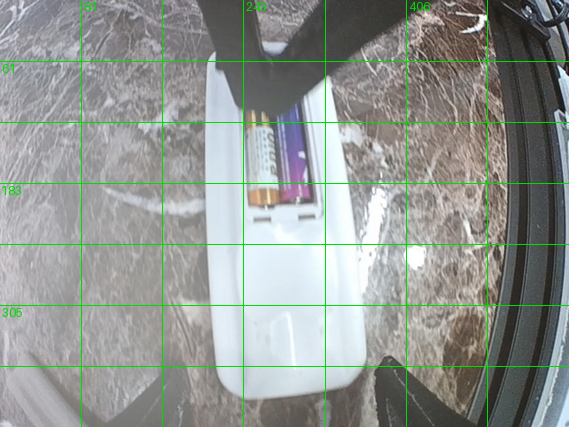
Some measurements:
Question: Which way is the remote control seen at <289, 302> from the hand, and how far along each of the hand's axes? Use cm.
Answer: right by 0.1 / up by 2.8 / forward by 0.7

